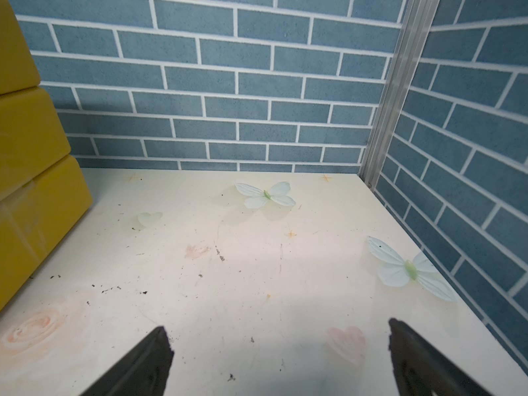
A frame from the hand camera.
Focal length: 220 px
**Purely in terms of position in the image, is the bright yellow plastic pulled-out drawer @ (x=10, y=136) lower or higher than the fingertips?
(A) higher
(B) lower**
A

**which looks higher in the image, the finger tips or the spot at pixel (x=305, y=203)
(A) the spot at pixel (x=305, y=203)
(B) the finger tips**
A

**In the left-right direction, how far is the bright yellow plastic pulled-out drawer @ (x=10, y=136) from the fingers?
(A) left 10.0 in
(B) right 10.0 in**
A

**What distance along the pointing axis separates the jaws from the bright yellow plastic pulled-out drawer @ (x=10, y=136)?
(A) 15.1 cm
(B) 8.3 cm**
A

